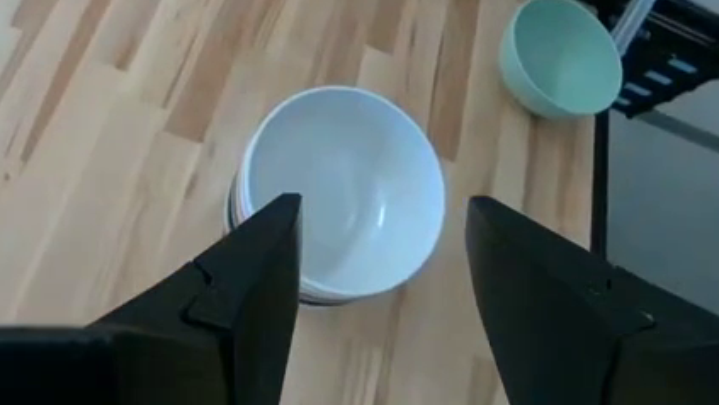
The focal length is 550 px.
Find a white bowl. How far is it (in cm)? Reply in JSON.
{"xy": [342, 150], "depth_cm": 43.9}
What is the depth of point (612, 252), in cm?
165.1
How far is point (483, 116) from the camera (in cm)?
66.1
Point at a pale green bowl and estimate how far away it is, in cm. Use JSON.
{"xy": [561, 65], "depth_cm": 70.4}
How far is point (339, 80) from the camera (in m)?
0.612
